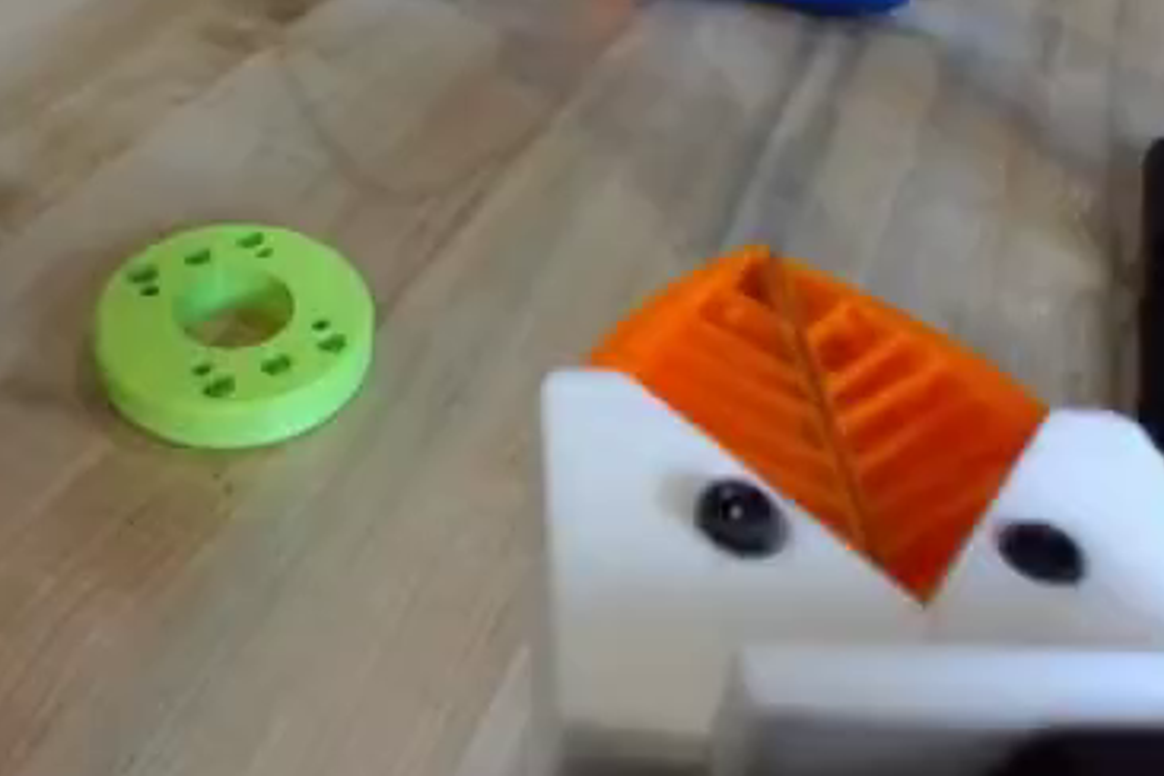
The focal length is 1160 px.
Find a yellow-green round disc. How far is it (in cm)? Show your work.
Pixel: (240, 310)
Endpoints: (93, 337), (373, 337)
Span in pixels = 373 - 93 = 280 px
True span ≈ 8.6 cm
Depth = focal length × true span / span in pixels = 1160 × 8.6 / 280 = 35.6 cm
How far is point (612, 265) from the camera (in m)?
0.433
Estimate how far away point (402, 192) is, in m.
0.457
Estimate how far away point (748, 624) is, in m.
0.098
